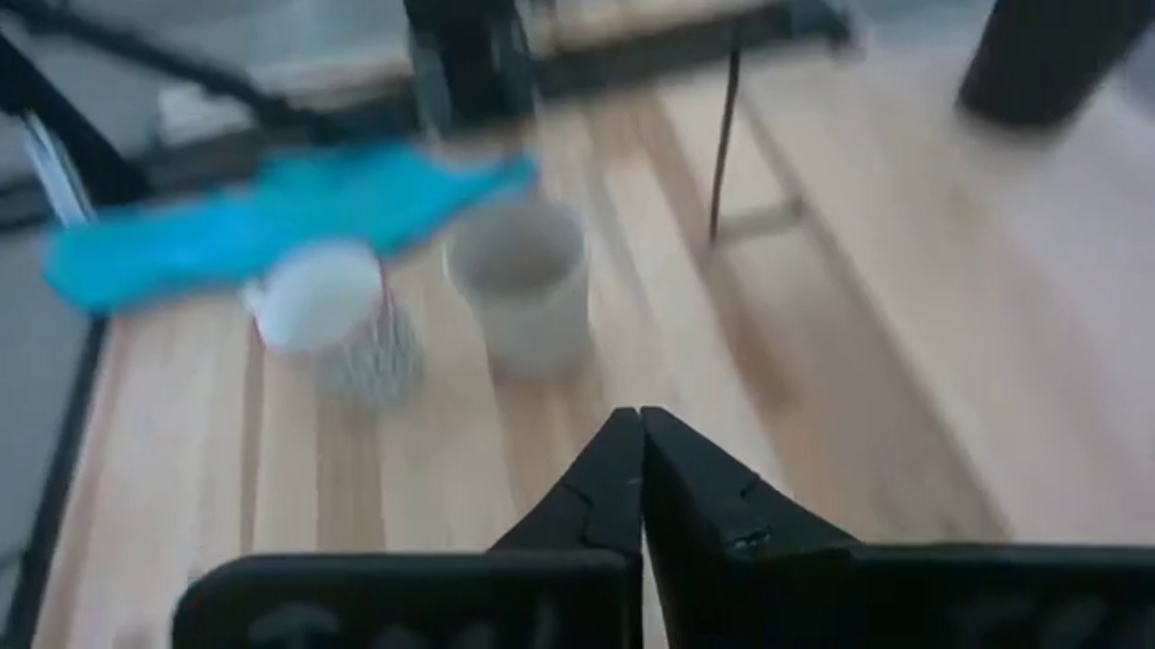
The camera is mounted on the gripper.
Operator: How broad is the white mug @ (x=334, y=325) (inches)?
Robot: Best guess: 2.8 inches.
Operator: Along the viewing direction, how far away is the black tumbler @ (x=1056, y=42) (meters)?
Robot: About 0.271 meters from the camera.
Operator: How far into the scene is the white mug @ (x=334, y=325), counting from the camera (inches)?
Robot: 14.5 inches or so.
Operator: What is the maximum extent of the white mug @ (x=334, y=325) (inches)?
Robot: I make the white mug @ (x=334, y=325) about 4.4 inches.
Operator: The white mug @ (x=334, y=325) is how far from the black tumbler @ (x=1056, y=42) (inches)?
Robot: It's about 16.2 inches.
